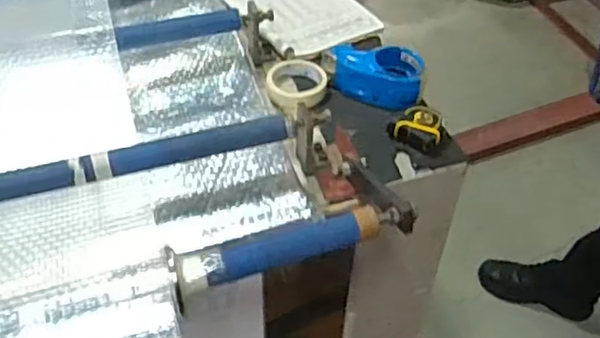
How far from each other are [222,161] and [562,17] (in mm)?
2119

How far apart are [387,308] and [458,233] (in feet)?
2.939

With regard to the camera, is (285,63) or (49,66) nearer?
(49,66)

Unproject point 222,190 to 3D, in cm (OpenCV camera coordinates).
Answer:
(-10.5, 3.0, 83.8)

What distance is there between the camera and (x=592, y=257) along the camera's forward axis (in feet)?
4.825

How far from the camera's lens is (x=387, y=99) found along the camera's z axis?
3.071ft

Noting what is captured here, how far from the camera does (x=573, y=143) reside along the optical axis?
79.42 inches

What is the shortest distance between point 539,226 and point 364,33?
3.409 feet

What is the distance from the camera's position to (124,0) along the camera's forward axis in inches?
45.78

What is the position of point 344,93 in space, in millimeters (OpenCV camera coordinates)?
(69, -119, 975)

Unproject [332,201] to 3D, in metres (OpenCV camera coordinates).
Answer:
(0.044, 0.044, 0.842)

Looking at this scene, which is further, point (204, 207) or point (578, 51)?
point (578, 51)

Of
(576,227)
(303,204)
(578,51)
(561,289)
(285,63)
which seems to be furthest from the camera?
(578,51)

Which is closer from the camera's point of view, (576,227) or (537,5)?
(576,227)

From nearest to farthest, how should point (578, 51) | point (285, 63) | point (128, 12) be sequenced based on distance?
point (285, 63), point (128, 12), point (578, 51)

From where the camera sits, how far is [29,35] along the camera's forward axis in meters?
0.925

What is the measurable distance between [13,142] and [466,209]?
1.438m

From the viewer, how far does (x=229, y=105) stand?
37.17 inches

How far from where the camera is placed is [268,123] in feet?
2.619

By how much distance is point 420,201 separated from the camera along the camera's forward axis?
931 millimetres

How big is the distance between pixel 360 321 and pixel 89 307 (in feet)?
1.976

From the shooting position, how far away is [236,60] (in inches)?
40.59

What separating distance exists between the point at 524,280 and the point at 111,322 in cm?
120.3
